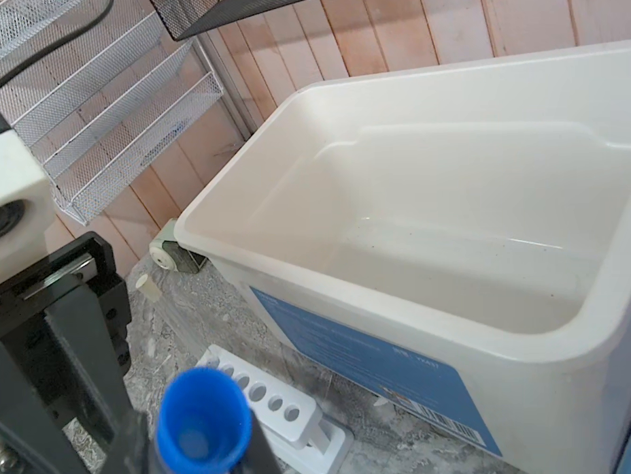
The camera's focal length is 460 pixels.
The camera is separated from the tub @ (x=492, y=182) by 46.6cm.
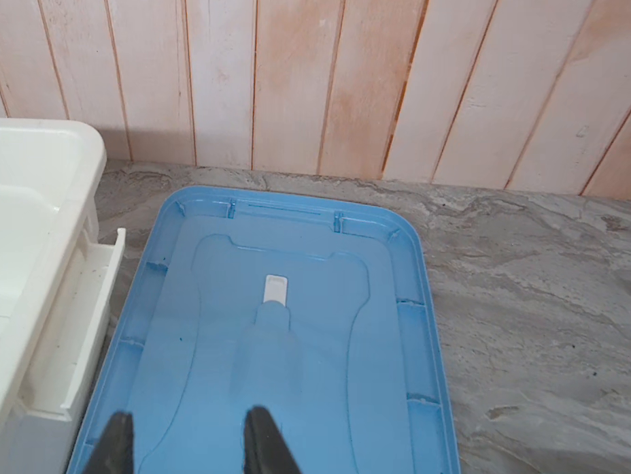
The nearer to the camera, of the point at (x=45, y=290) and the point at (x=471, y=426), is the point at (x=45, y=290).
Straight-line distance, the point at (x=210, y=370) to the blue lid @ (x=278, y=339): 6.0cm.
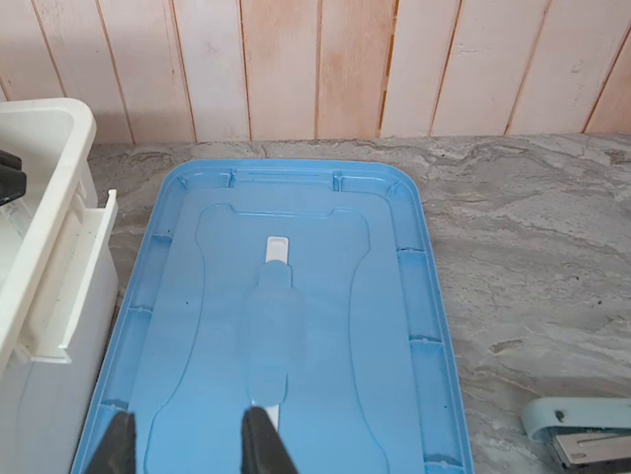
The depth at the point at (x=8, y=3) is 37.5cm.
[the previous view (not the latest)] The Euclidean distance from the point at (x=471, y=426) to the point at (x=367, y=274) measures 12.4cm.
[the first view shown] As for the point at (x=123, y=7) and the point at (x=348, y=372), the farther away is the point at (x=123, y=7).
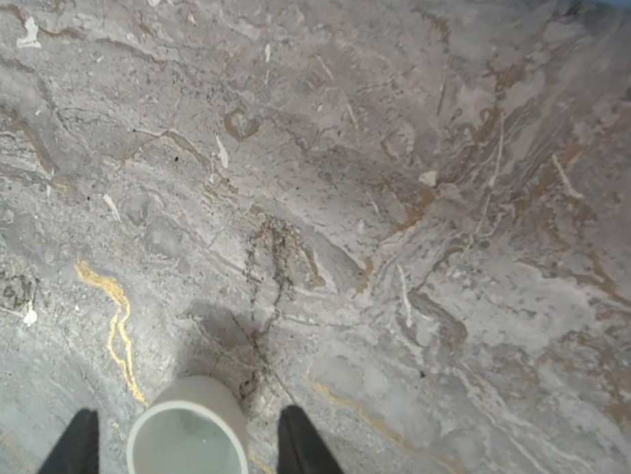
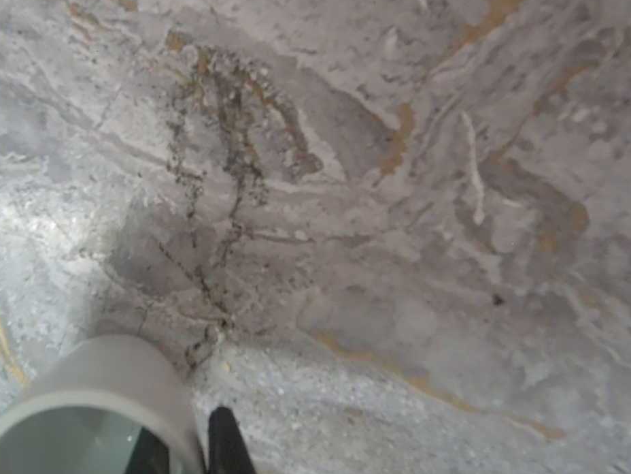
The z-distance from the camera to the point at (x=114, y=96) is 8.8cm.
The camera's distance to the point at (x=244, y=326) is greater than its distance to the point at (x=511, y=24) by 2.1cm.
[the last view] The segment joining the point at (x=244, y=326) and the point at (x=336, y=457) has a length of 4.4cm.
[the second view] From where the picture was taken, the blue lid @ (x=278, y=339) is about 38.4cm away.
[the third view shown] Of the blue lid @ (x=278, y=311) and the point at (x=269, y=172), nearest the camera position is the blue lid @ (x=278, y=311).
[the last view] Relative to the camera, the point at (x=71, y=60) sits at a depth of 8.3cm.
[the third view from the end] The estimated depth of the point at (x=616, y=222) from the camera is 46.2cm.
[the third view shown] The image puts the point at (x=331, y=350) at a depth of 36.6cm.
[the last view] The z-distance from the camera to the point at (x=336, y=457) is 13.3cm.
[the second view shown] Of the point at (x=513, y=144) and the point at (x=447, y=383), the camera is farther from the point at (x=513, y=144).
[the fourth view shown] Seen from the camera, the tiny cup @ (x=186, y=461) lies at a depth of 19.0cm.
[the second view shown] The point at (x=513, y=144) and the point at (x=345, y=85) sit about 17.1cm from each other.
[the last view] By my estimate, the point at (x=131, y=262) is 10.4cm from the camera.
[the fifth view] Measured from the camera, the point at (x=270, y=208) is 10.3cm away.
